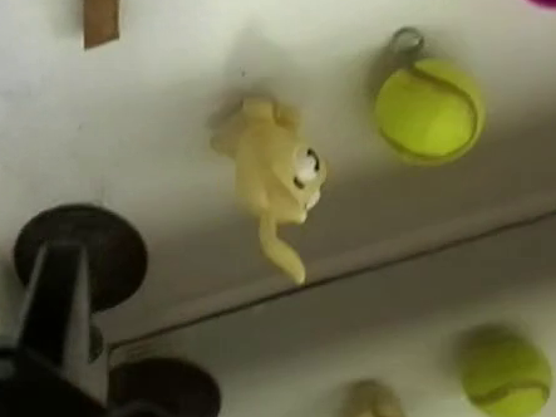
Point (403, 327) has a depth from the camera of 28 inches.
The distance between the lens and point (186, 118) is 24 inches.
Point (491, 337) and point (186, 118) are 11 inches apart.
